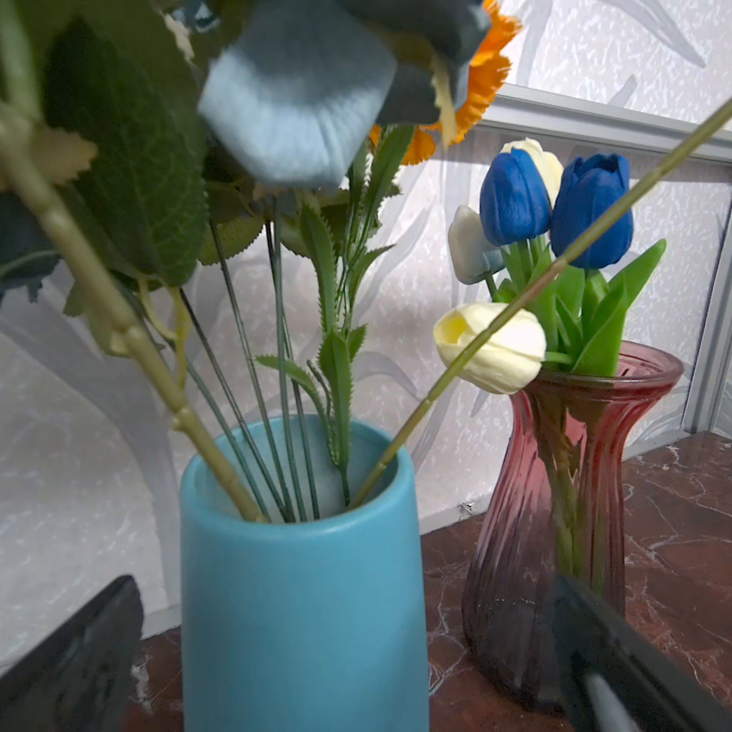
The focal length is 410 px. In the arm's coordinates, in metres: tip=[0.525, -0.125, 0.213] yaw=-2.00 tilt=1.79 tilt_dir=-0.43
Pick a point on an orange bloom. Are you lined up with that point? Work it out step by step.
Orange bloom: pixel (493, 74)
Going straight down, the gripper lands at: (344, 618)
Error right in the image ≈ 0.060 m
Error up in the image ≈ 0.093 m
Image right, in the arm's axes = (cos(yaw), sin(yaw)) = (cos(-2.00), sin(-2.00)) = (-0.416, -0.909)
Image up, in the arm's axes = (-sin(yaw), cos(yaw)) = (0.909, -0.416)
Move = error right × image right + error up × image up = 0.060 × (-0.416, -0.909) + 0.093 × (0.909, -0.416) = (0.060, -0.093) m
New position = tip + move = (0.525, -0.125) + (0.060, -0.093) = (0.585, -0.218) m
Length of the move = √(0.060² + (-0.093)²) = 0.111 m
Lined up (within 0.02 m)? 0.111 ≥ 0.02, so no
